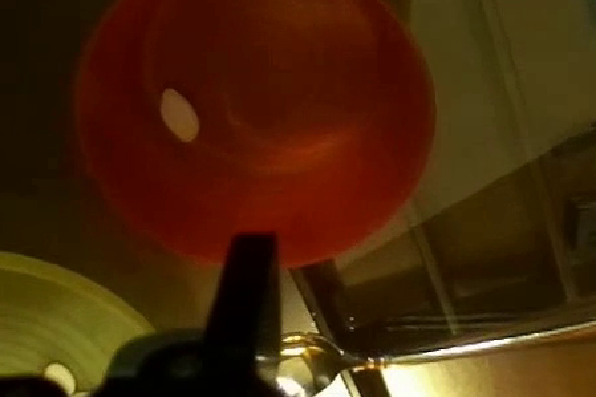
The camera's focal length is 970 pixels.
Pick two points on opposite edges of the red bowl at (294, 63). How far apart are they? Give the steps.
Actual size ≈ 11.9 cm
Opposite edges: (75, 94), (433, 117)
Apparent size = √((433 − 75)² + (117 − 94)²) = 359 px
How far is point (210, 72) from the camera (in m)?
0.363
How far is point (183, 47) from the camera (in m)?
0.356
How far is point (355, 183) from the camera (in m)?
0.362
